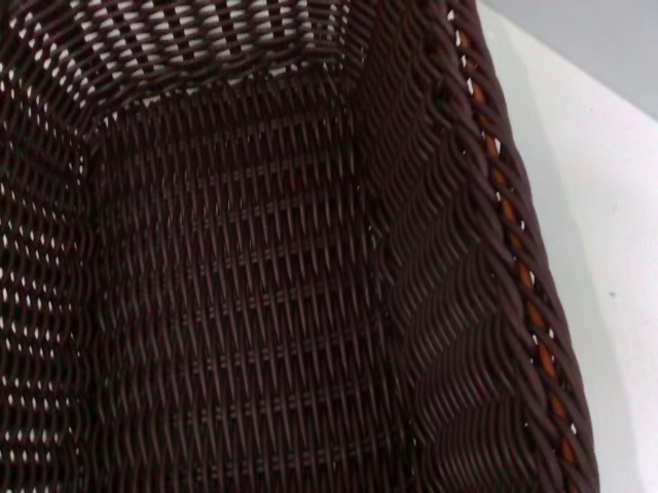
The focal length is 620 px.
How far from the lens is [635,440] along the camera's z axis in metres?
0.274

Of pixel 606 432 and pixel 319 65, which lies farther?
pixel 319 65

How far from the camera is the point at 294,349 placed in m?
0.313

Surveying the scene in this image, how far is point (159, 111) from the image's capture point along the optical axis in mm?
377

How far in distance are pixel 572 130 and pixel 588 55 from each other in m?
0.044

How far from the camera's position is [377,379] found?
0.992ft

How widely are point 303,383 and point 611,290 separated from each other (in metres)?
0.152

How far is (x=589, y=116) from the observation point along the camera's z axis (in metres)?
0.319

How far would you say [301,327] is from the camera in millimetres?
317

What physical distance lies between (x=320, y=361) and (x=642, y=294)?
154mm

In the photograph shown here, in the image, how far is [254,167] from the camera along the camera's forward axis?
0.354 meters

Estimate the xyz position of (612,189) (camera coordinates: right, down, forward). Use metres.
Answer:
(0.134, -0.028, 0.305)

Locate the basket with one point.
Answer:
(227, 267)

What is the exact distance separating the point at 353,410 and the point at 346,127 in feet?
0.520

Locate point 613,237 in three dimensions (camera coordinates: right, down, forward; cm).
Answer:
(13.1, -0.5, 29.8)

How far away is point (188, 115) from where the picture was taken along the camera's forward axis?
0.374 metres

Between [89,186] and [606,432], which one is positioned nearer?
[606,432]
